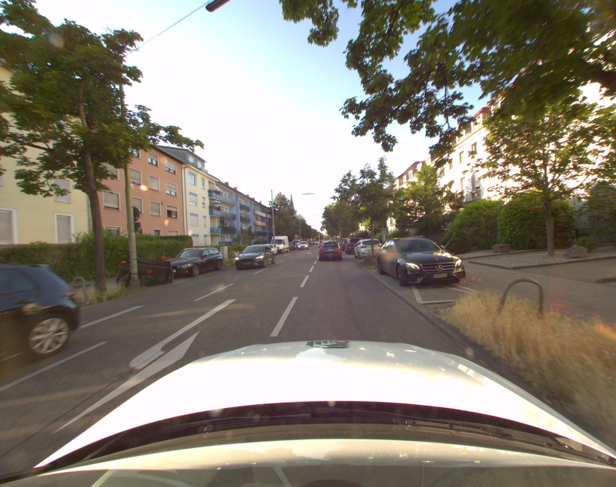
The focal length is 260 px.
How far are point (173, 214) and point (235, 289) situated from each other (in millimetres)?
30684

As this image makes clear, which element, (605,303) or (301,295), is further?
(301,295)

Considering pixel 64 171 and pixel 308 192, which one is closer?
pixel 64 171

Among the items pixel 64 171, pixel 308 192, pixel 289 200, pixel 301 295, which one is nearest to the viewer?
pixel 301 295

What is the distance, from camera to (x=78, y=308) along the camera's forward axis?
4.67 metres

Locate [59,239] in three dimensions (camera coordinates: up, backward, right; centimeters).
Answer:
(27, -1979, -1742)

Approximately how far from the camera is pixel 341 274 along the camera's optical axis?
11.5 meters

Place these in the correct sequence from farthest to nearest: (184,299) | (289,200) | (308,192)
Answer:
(289,200), (308,192), (184,299)

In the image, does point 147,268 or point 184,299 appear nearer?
point 184,299

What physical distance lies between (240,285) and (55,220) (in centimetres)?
1791

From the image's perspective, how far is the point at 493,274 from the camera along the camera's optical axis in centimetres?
858

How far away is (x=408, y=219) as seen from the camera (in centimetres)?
2419

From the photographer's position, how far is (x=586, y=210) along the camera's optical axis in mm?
11728

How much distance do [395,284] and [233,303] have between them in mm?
4845

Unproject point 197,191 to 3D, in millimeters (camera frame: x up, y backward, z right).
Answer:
(7517, -39631, -16021)

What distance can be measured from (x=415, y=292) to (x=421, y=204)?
61.2ft

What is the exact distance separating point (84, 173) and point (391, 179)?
1410 cm

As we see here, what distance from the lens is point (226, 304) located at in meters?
6.80

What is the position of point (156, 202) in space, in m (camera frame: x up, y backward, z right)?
(4.47, -30.25, -16.63)

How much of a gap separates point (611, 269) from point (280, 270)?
12504 millimetres

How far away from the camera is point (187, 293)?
364 inches

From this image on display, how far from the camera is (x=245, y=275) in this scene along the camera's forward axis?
1300cm

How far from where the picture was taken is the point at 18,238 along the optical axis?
56.3ft
